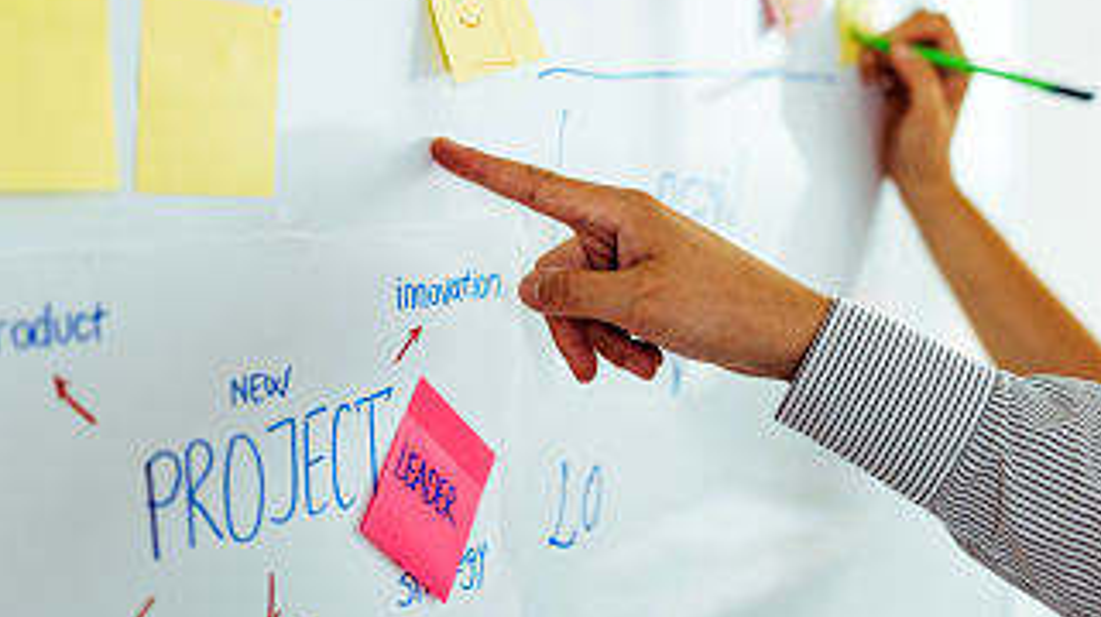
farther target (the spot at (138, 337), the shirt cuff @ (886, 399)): the shirt cuff @ (886, 399)
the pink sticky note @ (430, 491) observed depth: 61.2 centimeters
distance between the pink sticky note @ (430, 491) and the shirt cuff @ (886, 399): 19.6 centimeters
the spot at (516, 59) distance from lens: 64.8 centimeters
